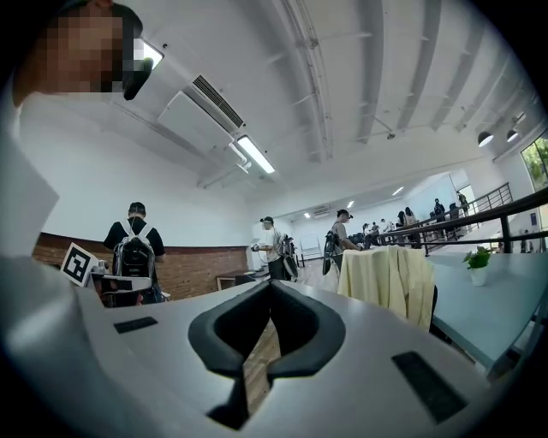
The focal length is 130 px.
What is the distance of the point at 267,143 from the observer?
2.78 meters

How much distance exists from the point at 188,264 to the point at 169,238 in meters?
0.66

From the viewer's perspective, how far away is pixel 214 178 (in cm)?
257.7

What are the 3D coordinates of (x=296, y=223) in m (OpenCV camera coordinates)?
(1.417, 0.294, 7.034)

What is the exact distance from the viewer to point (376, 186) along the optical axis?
2922 mm

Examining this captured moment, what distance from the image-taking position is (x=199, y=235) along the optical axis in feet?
8.50

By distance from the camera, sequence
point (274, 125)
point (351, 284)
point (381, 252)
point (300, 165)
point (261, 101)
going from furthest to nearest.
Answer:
point (300, 165), point (274, 125), point (261, 101), point (351, 284), point (381, 252)

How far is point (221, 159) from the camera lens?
8.779 ft

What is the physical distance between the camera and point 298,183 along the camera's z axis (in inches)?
152.03

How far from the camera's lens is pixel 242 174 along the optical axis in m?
3.43

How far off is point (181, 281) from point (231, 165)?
2.41 m

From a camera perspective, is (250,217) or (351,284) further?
(250,217)

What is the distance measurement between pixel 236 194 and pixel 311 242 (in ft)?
15.10

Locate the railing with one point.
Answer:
[505,225]

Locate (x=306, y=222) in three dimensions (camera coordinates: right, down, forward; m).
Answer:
(1.940, 0.242, 6.827)

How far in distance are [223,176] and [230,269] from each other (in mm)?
2319

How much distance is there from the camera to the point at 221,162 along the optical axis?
2.76 m

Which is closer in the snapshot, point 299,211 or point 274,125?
point 274,125
